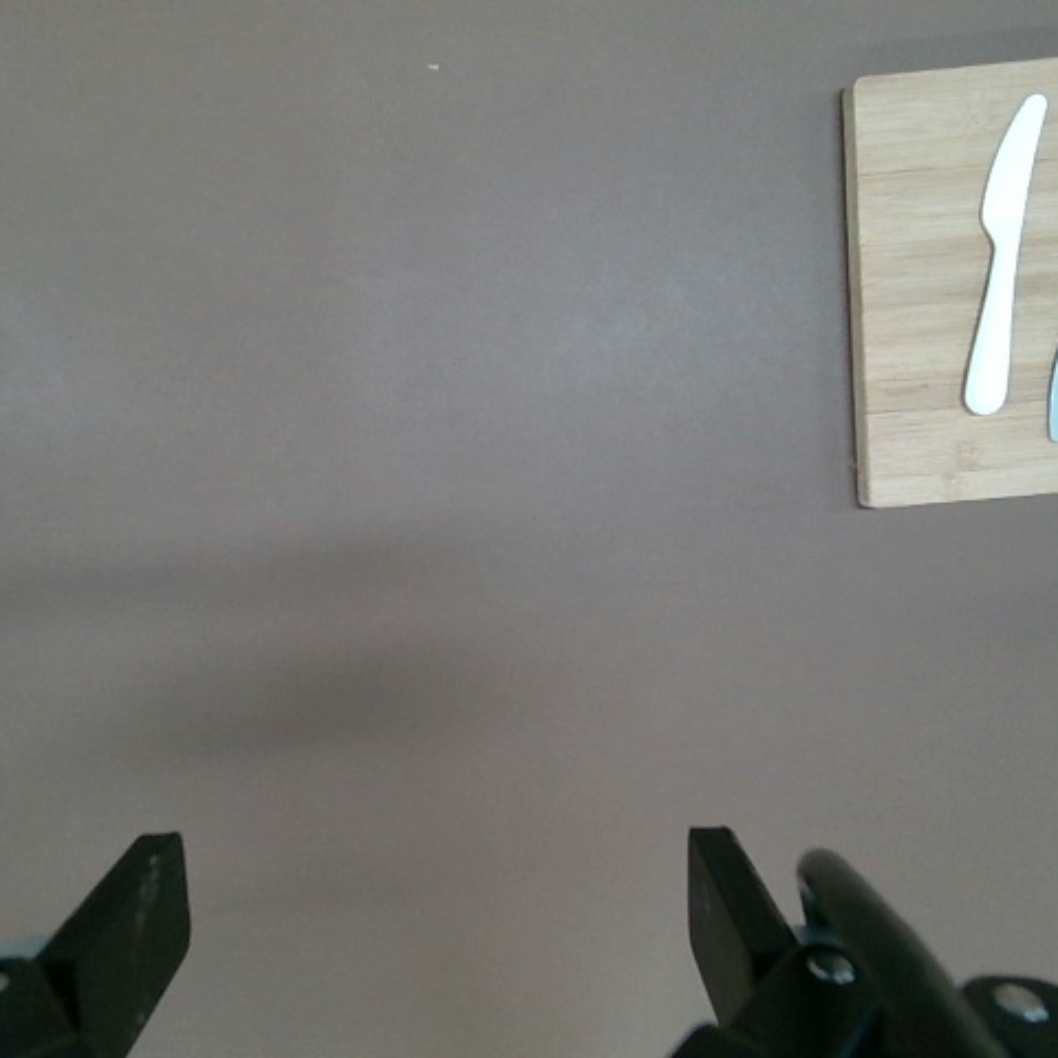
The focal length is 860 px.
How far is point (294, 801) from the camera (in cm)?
52.9
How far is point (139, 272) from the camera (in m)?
0.487
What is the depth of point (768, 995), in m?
0.101
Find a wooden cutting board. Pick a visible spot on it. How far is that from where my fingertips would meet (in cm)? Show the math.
Where the fingertips would meet: pixel (436, 843), depth: about 16.4 cm
Wooden cutting board: pixel (924, 133), depth: about 46.6 cm
Forward = object depth - fingertip depth = 46.6 - 16.4 = 30.2 cm
Right of the fingertips: about 24.9 cm
Down from the fingertips: about -28.0 cm
Straight-line distance = sqrt(forward^2 + right^2 + down^2) = sqrt(30.2^2 + 24.9^2 + (-28.0)^2) = 48.1 cm
